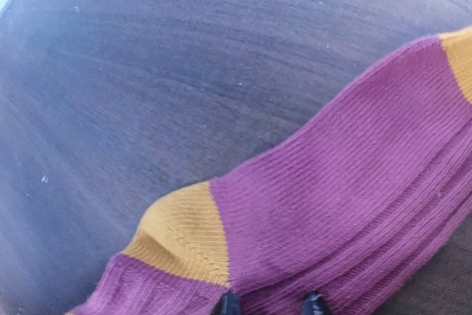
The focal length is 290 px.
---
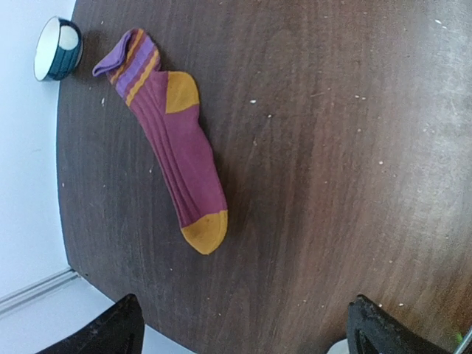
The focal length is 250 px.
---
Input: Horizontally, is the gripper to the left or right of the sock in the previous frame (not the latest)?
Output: left
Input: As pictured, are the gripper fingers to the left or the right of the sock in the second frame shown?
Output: right
